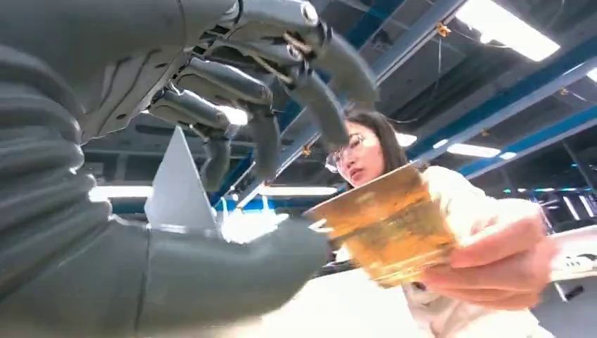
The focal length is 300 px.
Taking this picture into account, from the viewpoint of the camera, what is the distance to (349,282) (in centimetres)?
39.1

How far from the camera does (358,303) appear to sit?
38.8cm

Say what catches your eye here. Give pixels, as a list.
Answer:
- golden card [384, 226]

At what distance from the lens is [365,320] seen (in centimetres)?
38.5
